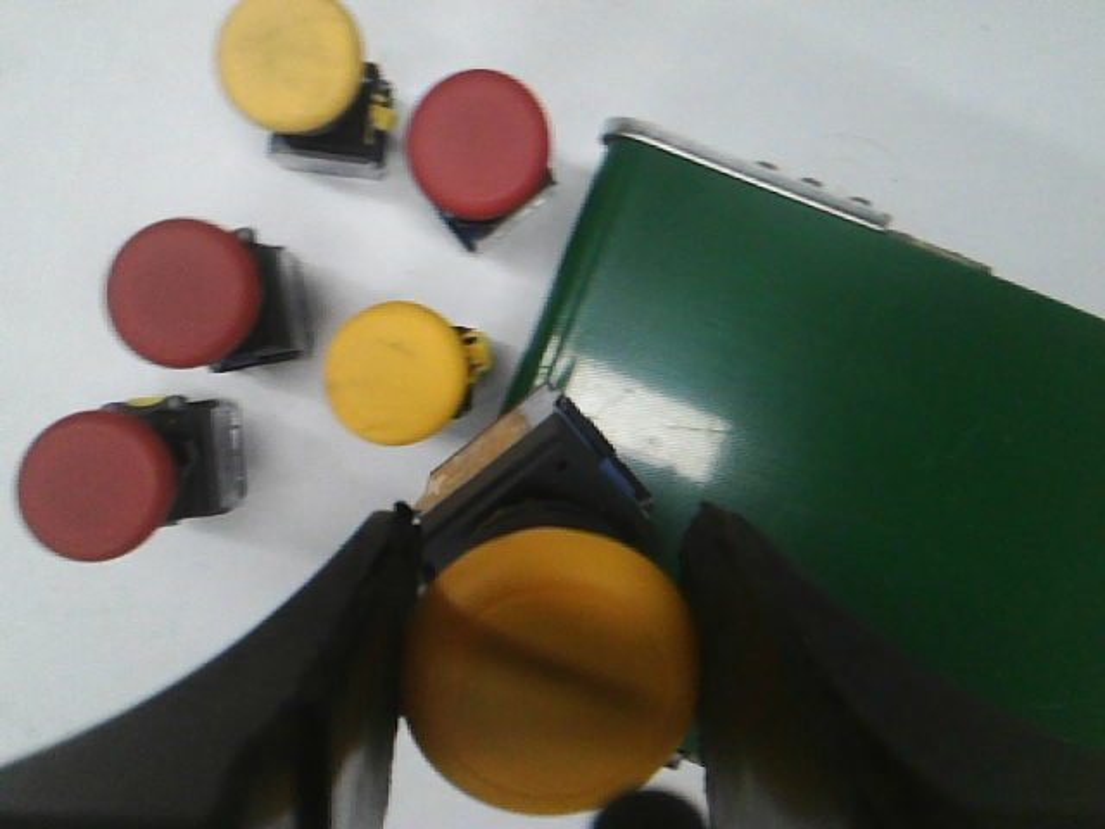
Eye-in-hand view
**If the gripper is at the image centre, which way, left or right, must it move in the image to get away from the yellow button @ [289, 52]?**
Right

**To put the yellow button @ [289, 52] on the opposite side of the large red button @ [97, 474] in the camera's view, should it be moved left or right?**
Left

**If this photo were rotated 180 degrees, would the large red button @ [97, 474] end up left of centre?**
No

